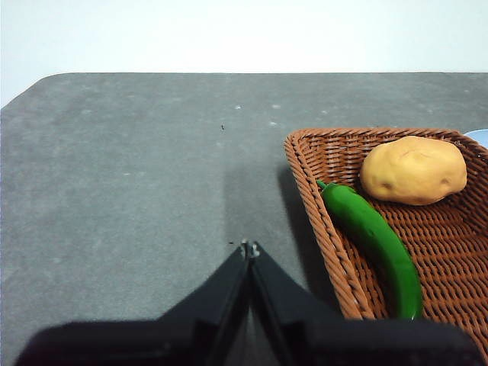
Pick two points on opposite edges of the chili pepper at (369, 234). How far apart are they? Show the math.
True span ≈ 12.2 cm
Edges: (337, 185), (421, 312)
Span in the image = sqrt((421 - 337)^2 + (312 - 185)^2) = 152 px
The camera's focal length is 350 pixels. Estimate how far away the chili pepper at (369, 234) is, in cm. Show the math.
Distance from the camera = focal length * true span / span in the image = 350 * 12.2 / 152 = 28.1 cm
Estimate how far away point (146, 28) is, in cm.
68.7
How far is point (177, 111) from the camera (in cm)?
55.4
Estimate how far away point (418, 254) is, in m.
0.280
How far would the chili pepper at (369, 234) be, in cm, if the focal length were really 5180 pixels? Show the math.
Distance from the camera = focal length * true span / span in the image = 5180 * 12.2 / 152 = 415.8 cm
